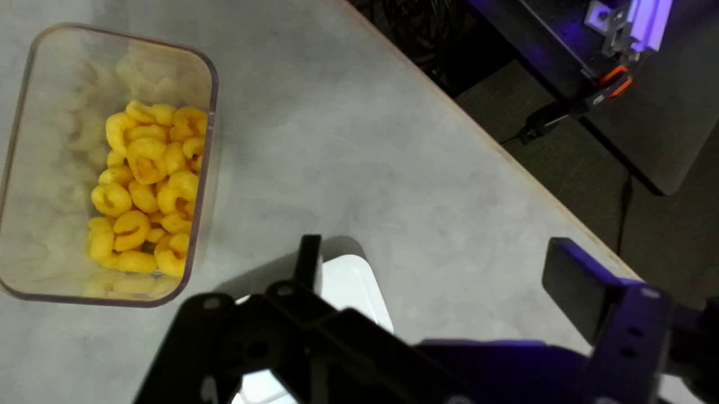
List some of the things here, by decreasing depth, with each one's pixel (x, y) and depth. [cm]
- black orange clamp: [541, 122], 58.6 cm
- yellow puffed snack: [189, 122], 37.4 cm
- yellow puffed snack: [162, 114], 36.9 cm
- yellow puffed snack: [192, 147], 36.8 cm
- yellow puffed snack: [114, 159], 36.4 cm
- yellow puffed snack: [157, 132], 36.3 cm
- yellow puffed snack: [117, 125], 36.1 cm
- yellow puffed snack: [174, 160], 36.0 cm
- yellow puffed snack: [186, 182], 35.5 cm
- yellow puffed snack: [122, 175], 35.3 cm
- yellow puffed snack: [174, 223], 35.3 cm
- yellow puffed snack: [144, 155], 35.0 cm
- yellow puffed snack: [143, 197], 34.8 cm
- yellow puffed snack: [130, 261], 34.4 cm
- yellow puffed snack: [131, 229], 34.0 cm
- yellow puffed snack: [170, 253], 33.9 cm
- yellow puffed snack: [111, 199], 33.8 cm
- yellow puffed snack: [101, 236], 33.1 cm
- clear plastic container: [76, 76], 30.5 cm

